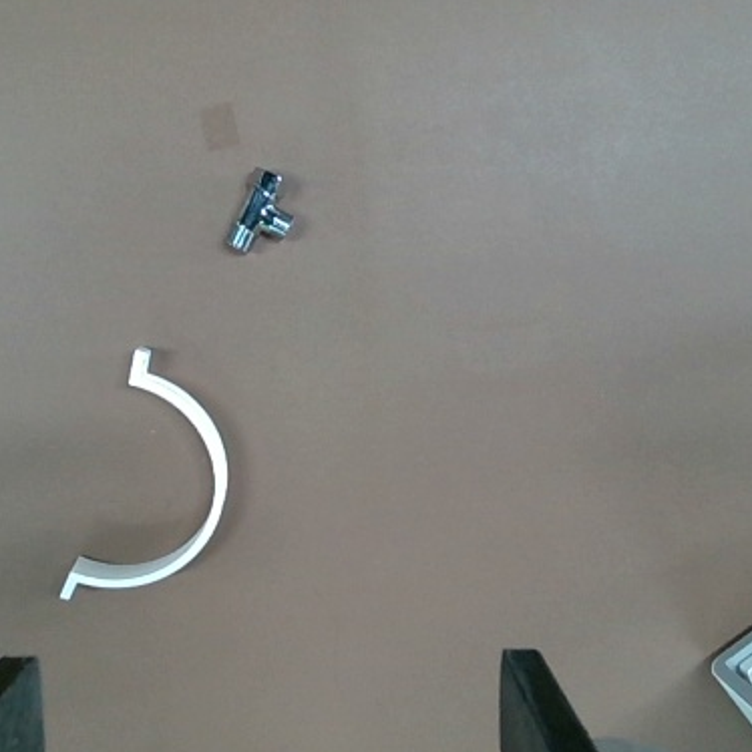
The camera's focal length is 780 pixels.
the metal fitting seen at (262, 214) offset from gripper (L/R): 0.033 m left
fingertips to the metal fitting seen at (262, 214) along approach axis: 0.393 m
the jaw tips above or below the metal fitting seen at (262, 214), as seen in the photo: below
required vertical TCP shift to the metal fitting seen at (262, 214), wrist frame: 0.142 m up
